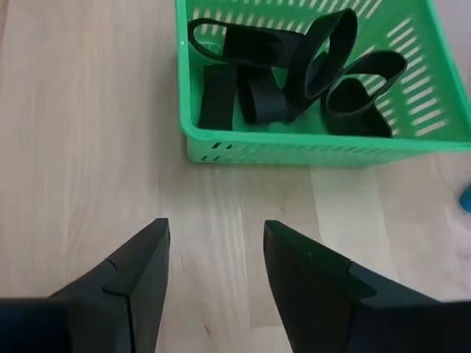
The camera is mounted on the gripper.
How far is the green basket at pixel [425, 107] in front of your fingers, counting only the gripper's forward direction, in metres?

0.086 metres

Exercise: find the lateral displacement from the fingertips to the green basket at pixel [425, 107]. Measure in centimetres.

12.4 centimetres right

